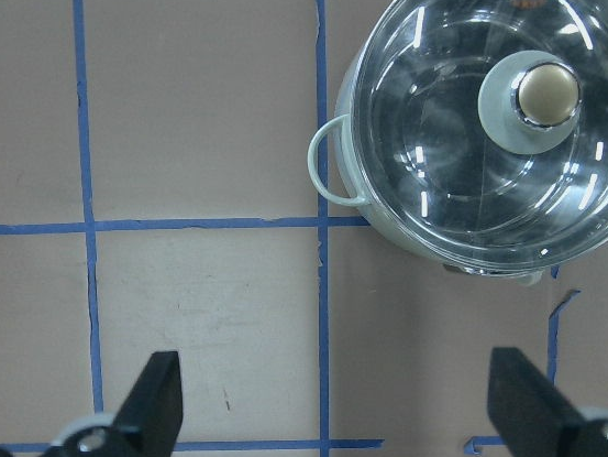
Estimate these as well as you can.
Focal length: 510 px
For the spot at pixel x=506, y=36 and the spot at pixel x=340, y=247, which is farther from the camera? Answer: The spot at pixel x=340, y=247 sits farther back.
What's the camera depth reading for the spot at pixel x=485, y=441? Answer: Approximately 549 mm.
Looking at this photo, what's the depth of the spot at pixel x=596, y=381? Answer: Around 545 mm.
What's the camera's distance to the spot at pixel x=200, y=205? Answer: I'd estimate 525 mm.
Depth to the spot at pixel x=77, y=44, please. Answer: Maybe 511 mm.
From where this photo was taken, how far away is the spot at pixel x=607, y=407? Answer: Its depth is about 547 mm.
